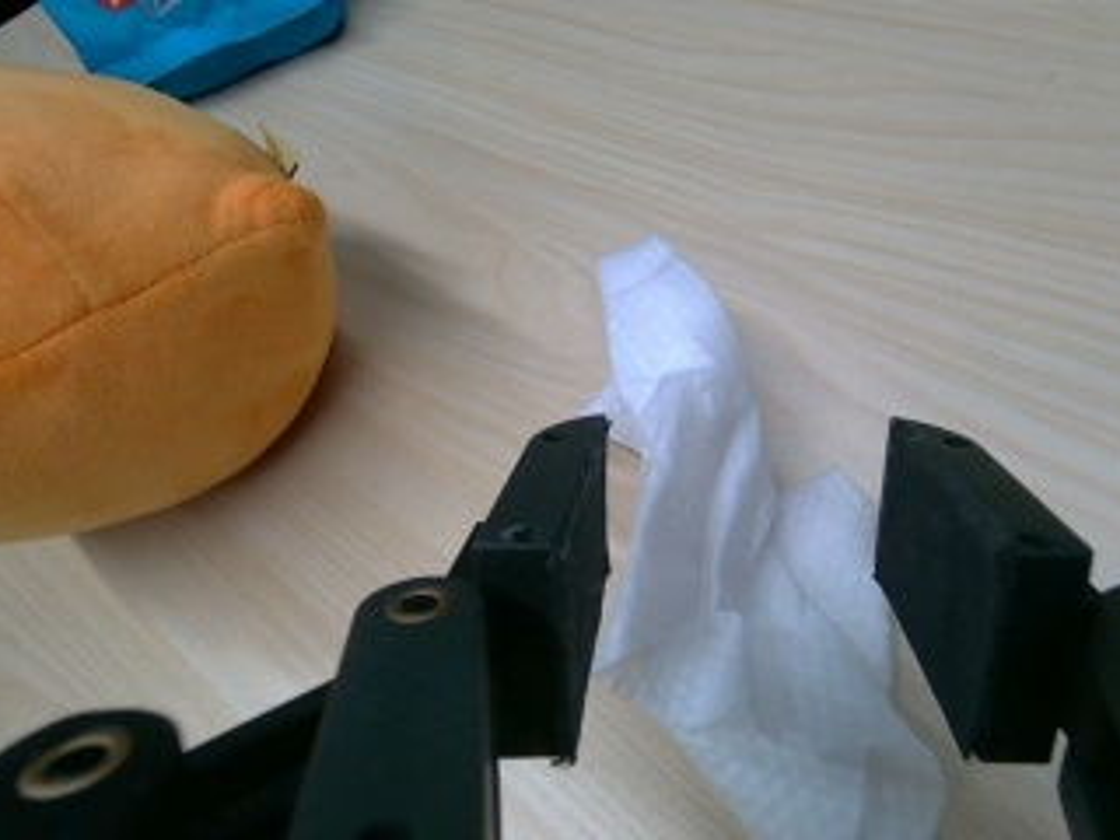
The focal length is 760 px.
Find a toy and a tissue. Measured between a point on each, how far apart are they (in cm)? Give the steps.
Toy: at (134, 288), depth ≈ 15.9 cm
Tissue: at (747, 638), depth ≈ 12.3 cm
Difference across the image ≈ 14.0 cm
Depth difference = 15.9 - 12.3 = 3.6 cm
Total distance = √(difference across the image² + depth difference²) = √(14.0² + 3.6²) = 14.5 cm
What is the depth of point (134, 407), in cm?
16.6
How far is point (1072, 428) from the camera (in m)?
0.17
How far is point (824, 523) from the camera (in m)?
0.17
